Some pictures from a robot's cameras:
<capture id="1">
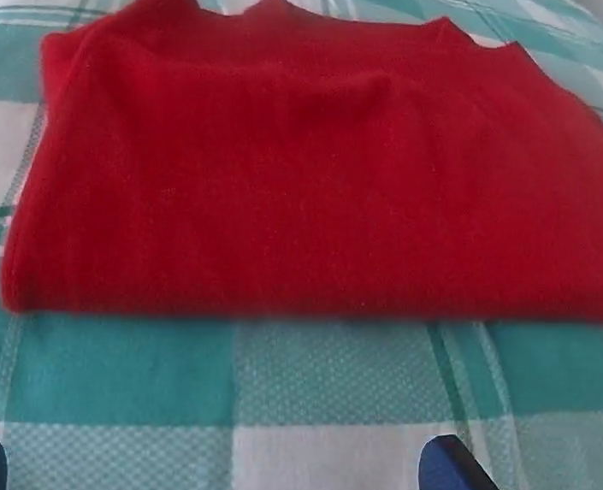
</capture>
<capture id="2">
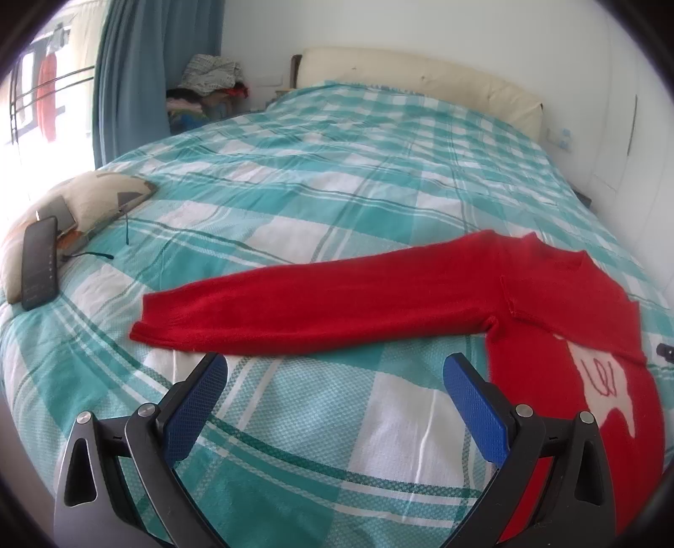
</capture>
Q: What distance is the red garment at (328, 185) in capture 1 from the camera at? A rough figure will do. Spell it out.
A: Twenty-two centimetres
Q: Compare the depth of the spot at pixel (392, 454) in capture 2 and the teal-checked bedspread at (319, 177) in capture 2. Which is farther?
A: The teal-checked bedspread at (319, 177) in capture 2
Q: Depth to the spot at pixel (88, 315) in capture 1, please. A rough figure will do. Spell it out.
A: Seventeen centimetres
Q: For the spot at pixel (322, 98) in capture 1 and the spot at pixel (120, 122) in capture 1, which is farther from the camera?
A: The spot at pixel (322, 98) in capture 1
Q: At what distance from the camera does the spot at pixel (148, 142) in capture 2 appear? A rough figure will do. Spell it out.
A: One hundred eighteen centimetres
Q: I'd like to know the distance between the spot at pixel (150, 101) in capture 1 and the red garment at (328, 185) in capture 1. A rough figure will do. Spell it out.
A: Nine centimetres
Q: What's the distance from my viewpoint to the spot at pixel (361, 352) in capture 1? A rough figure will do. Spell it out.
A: Eighteen centimetres
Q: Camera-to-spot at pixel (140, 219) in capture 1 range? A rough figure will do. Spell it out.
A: Eighteen centimetres
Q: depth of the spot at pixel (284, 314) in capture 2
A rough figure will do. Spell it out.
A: Twenty-one centimetres
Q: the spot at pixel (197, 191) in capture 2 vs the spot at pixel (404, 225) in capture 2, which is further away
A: The spot at pixel (197, 191) in capture 2
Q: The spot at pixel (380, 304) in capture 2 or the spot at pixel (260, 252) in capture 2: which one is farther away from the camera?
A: The spot at pixel (260, 252) in capture 2
